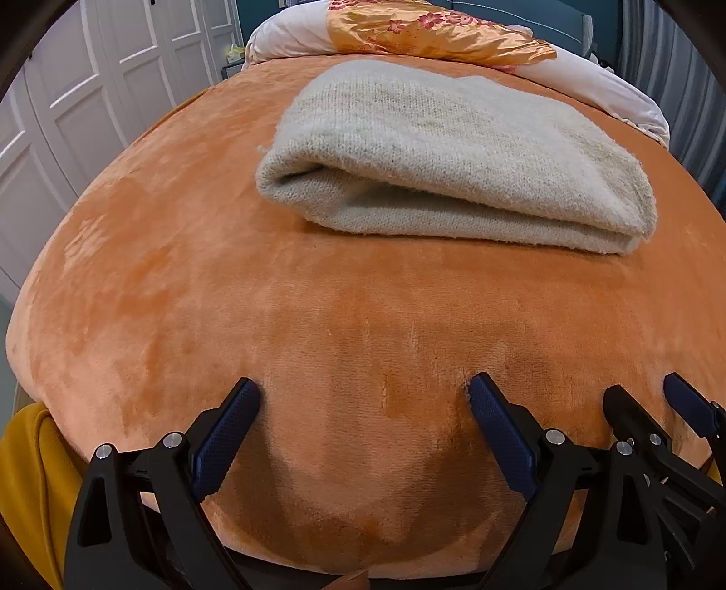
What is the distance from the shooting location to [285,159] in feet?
0.333

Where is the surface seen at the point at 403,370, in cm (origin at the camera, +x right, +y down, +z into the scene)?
(1.5, 2.4, 10.5)

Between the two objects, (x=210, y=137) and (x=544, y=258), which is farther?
(x=210, y=137)

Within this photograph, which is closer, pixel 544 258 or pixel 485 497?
pixel 485 497

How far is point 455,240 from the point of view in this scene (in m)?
0.141

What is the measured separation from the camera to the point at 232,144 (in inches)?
9.15

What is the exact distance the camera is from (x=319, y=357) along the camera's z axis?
109 millimetres

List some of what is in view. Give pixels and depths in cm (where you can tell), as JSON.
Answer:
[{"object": "orange bed cover", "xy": [226, 290], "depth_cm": 12.9}, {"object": "cream knitted garment", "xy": [448, 159], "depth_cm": 10.7}, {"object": "orange floral cloth", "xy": [435, 32]}]

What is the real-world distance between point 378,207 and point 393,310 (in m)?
0.053

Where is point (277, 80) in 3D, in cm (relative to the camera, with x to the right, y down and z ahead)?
(-17.6, -46.3, 41.7)

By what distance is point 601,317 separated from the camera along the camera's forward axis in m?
0.113

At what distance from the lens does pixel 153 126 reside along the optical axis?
33.9 centimetres

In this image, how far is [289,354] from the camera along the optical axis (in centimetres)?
11.0

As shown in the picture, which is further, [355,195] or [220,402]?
[355,195]

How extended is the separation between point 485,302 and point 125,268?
8.67 inches

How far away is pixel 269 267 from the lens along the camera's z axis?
0.135 m

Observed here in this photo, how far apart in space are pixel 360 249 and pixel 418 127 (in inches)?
2.70

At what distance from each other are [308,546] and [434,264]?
132 millimetres
